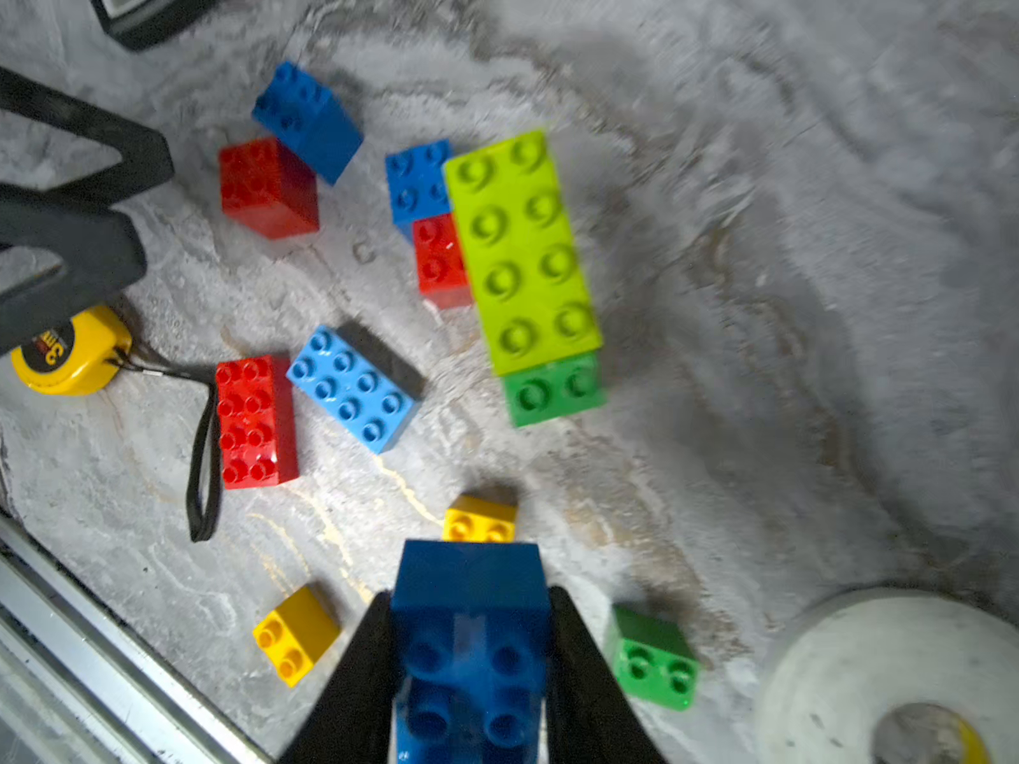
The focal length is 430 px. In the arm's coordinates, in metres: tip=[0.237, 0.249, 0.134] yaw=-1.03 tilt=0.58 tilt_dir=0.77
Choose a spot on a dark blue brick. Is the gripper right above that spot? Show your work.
Dark blue brick: at (470, 635)
Going straight down, the gripper lands at: (473, 618)
Error right in the image ≈ 0.002 m
Error up in the image ≈ 0.003 m
Image right, in the arm's axes = (cos(yaw), sin(yaw)) = (cos(-1.03), sin(-1.03)) = (0.515, -0.857)
Image up, in the arm's axes = (-sin(yaw), cos(yaw)) = (0.857, 0.515)
Move = error right × image right + error up × image up = 0.002 × (0.515, -0.857) + 0.003 × (0.857, 0.515) = (0.004, 0.000) m
Target = tip + move = (0.237, 0.249) + (0.004, 0.000) = (0.241, 0.249) m
Distance to move = √(0.004² + 0.000²) = 0.004 m
Lined up (within 0.02 m)? 0.004 < 0.02, so yes
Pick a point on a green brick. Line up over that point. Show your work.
Green brick: at (552, 391)
Going straight down, the gripper lands at: (473, 618)
Error right in the image ≈ 0.020 m
Error up in the image ≈ 0.050 m
Image right, in the arm's axes = (cos(yaw), sin(yaw)) = (cos(-1.03), sin(-1.03)) = (0.515, -0.857)
Image up, in the arm's axes = (-sin(yaw), cos(yaw)) = (0.857, 0.515)
Move = error right × image right + error up × image up = 0.020 × (0.515, -0.857) + 0.050 × (0.857, 0.515) = (0.053, 0.009) m
Target = tip + move = (0.237, 0.249) + (0.053, 0.009) = (0.290, 0.258) m
Distance to move = √(0.053² + 0.009²) = 0.054 m
Already lined up (within 0.02 m)? 0.054 ≥ 0.02, so no
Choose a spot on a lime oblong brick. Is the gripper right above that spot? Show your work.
Lime oblong brick: at (520, 251)
Going straight down, the gripper lands at: (473, 618)
Error right in the image ≈ 0.009 m
Error up in the image ≈ 0.087 m
Image right, in the arm's axes = (cos(yaw), sin(yaw)) = (cos(-1.03), sin(-1.03)) = (0.515, -0.857)
Image up, in the arm's axes = (-sin(yaw), cos(yaw)) = (0.857, 0.515)
Move = error right × image right + error up × image up = 0.009 × (0.515, -0.857) + 0.087 × (0.857, 0.515) = (0.079, 0.037) m
Target = tip + move = (0.237, 0.249) + (0.079, 0.037) = (0.316, 0.286) m
Distance to move = √(0.079² + 0.037²) = 0.087 m
Lined up (within 0.02 m)? 0.087 ≥ 0.02, so no
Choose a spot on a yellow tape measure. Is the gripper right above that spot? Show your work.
Yellow tape measure: at (71, 358)
Going straight down, the gripper lands at: (473, 618)
Error right in the image ≈ -0.241 m
Error up in the image ≈ 0.070 m
Image right, in the arm's axes = (cos(yaw), sin(yaw)) = (cos(-1.03), sin(-1.03)) = (0.515, -0.857)
Image up, in the arm's axes = (-sin(yaw), cos(yaw)) = (0.857, 0.515)
Move = error right × image right + error up × image up = -0.241 × (0.515, -0.857) + 0.070 × (0.857, 0.515) = (-0.064, 0.243) m
Target = tip + move = (0.237, 0.249) + (-0.064, 0.243) = (0.173, 0.492) m
Distance to move = √((-0.064)² + 0.243²) = 0.251 m
Lined up (within 0.02 m)? 0.251 ≥ 0.02, so no
